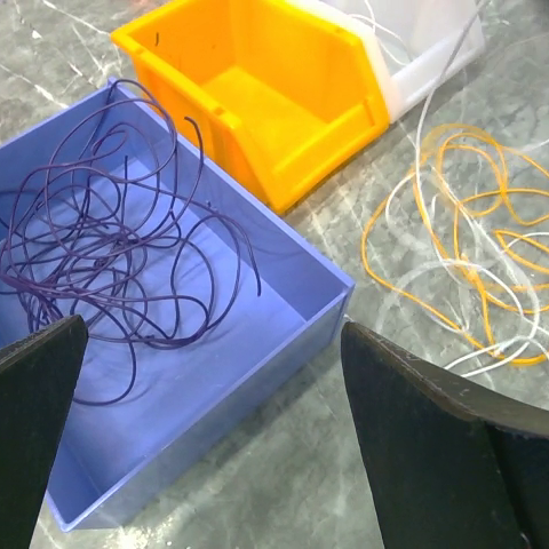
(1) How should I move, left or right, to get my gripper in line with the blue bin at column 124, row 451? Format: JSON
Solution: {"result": "left"}
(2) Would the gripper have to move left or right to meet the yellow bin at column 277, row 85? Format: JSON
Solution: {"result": "right"}
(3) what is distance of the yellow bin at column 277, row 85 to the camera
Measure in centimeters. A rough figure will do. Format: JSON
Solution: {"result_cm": 39}
